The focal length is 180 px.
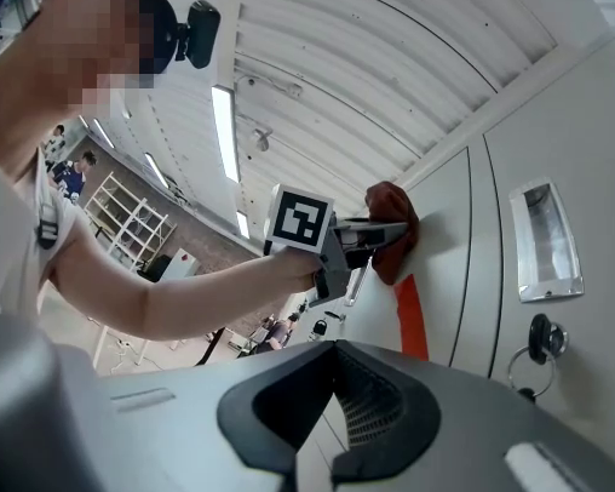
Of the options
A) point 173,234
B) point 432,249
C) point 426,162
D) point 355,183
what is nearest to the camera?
point 432,249

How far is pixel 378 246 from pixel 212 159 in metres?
3.409

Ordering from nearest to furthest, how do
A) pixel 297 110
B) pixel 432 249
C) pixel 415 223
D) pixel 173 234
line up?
pixel 432 249
pixel 415 223
pixel 297 110
pixel 173 234

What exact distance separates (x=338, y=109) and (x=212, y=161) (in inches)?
99.04

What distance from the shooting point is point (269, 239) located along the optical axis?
0.696 ft

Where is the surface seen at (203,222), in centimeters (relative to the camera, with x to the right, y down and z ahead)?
(-309.8, -70.8, 522.4)

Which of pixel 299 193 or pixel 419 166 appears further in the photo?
pixel 419 166

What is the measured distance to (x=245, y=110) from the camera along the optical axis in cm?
165.8

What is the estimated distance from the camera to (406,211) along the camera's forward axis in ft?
0.759

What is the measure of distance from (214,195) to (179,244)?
1.979 meters

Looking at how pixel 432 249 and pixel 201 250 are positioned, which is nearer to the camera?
pixel 432 249

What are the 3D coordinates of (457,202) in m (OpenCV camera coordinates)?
(0.182, -0.056, 0.179)

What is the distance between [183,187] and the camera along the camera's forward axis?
15.183 ft

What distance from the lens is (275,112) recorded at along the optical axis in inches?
60.14

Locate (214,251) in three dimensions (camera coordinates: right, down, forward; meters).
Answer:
(-2.631, 0.142, 5.034)

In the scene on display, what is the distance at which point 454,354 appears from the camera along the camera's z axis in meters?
0.097

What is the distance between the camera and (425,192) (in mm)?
271

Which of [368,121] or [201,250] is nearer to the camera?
[368,121]

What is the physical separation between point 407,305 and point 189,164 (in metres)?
4.468

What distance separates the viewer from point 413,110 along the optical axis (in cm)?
94.0

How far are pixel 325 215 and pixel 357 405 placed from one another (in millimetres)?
176

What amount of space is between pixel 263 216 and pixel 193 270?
2.577 m

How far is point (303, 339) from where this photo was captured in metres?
0.450
